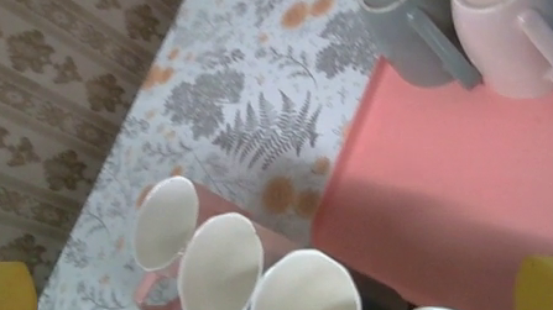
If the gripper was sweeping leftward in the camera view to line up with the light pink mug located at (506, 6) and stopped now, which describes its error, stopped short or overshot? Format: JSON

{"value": "overshot"}

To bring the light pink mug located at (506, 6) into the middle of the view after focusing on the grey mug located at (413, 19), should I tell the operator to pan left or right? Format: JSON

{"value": "right"}

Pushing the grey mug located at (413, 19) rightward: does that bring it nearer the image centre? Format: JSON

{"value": "no"}

